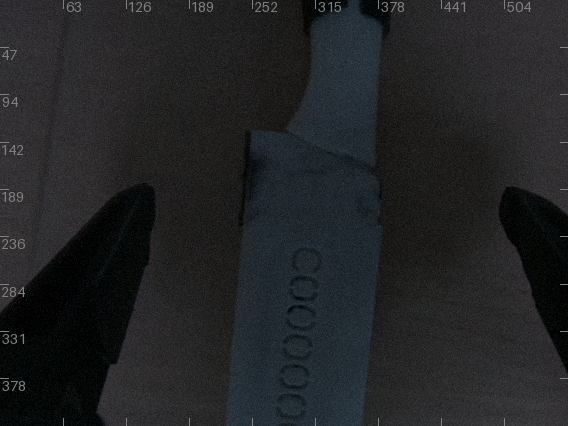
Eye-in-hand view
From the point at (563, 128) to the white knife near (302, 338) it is 12.1cm.
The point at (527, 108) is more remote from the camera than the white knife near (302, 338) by 2.2cm.
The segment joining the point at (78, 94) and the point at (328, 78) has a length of 8.9cm.
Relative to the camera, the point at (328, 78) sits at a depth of 14.8cm.
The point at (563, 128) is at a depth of 16.5cm.
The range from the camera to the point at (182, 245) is 16.0cm.
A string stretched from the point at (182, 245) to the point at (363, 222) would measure 6.3cm.
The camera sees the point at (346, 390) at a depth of 14.4cm.
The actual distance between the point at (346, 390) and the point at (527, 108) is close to 11.9cm.
